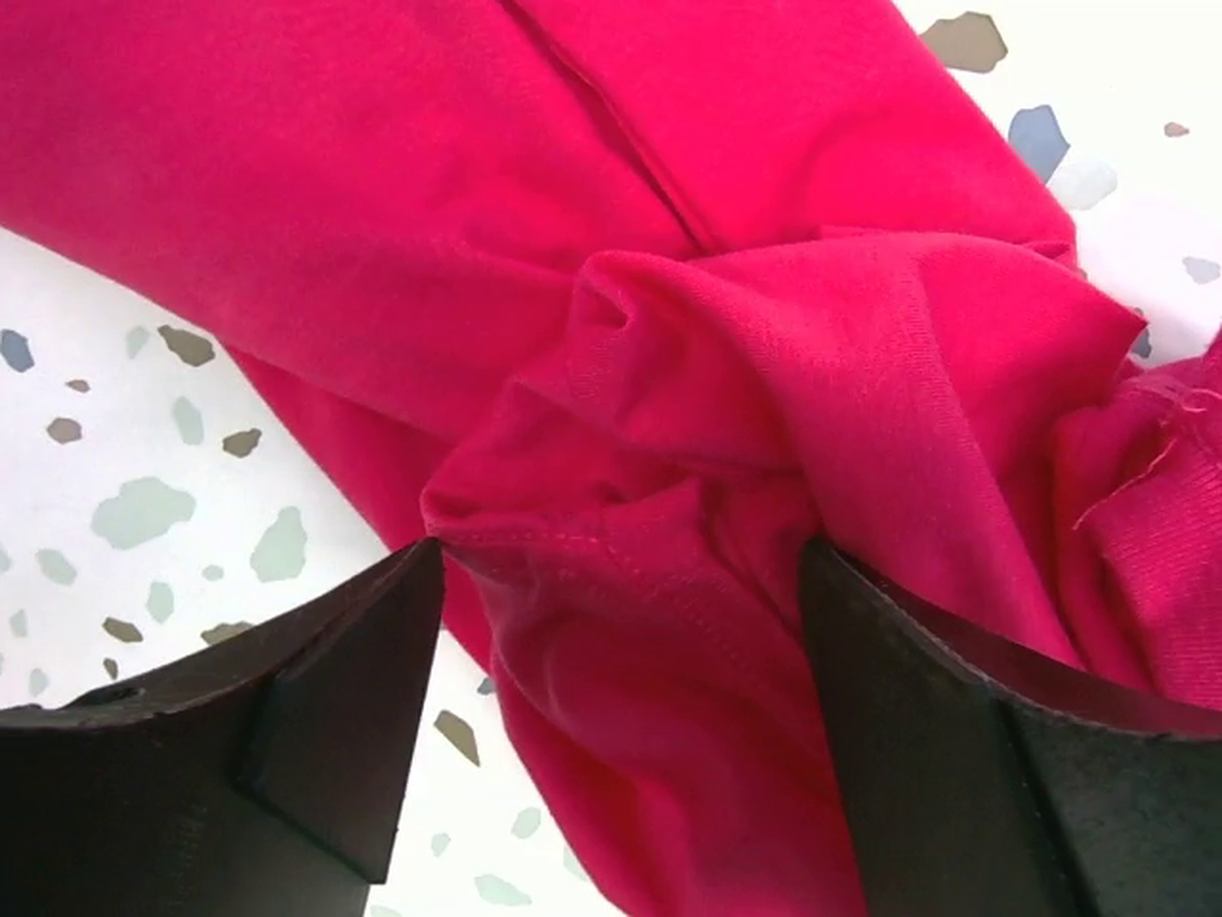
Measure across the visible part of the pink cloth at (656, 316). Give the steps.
Physical size ≈ 14.7 cm
Edge pixels: (410, 538), (936, 64)
Size in the image = √((936 - 410)² + (538 - 64)²) = 708 px
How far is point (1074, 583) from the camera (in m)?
0.122
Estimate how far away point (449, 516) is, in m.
0.152
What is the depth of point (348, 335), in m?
0.148
